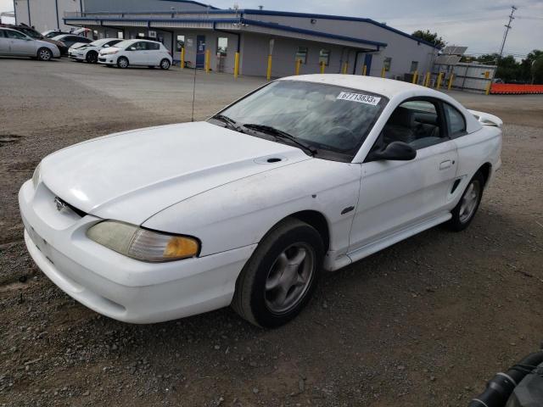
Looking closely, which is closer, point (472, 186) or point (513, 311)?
point (513, 311)

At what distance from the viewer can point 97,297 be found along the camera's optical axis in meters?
2.34

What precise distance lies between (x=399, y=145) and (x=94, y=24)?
4833 centimetres

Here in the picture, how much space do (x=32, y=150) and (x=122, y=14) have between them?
133ft

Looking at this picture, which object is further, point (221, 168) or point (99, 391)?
point (221, 168)

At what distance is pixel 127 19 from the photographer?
37969 millimetres

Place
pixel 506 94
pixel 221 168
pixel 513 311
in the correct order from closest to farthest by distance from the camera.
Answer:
pixel 221 168, pixel 513 311, pixel 506 94

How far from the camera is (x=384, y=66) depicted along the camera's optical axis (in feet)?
132

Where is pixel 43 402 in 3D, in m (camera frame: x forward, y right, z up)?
(2.13, -1.12, -0.98)

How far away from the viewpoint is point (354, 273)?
3.68 metres

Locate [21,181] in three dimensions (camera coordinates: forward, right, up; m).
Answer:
(4.88, -2.80, 0.24)

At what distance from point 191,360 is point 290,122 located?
194cm

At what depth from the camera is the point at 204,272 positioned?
2303 mm

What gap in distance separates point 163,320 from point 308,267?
106cm

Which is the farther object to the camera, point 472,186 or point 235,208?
point 472,186

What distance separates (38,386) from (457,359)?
8.01 feet

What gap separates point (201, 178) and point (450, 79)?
43.1 metres

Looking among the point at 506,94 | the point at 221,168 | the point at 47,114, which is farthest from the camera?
the point at 506,94

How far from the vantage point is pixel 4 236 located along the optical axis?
3.65m

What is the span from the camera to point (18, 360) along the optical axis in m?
2.37

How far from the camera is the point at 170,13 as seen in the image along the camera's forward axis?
35.1 m

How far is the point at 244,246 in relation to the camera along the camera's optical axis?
2.42 metres

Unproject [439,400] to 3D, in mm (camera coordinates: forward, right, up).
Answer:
(2434, 942, -1103)
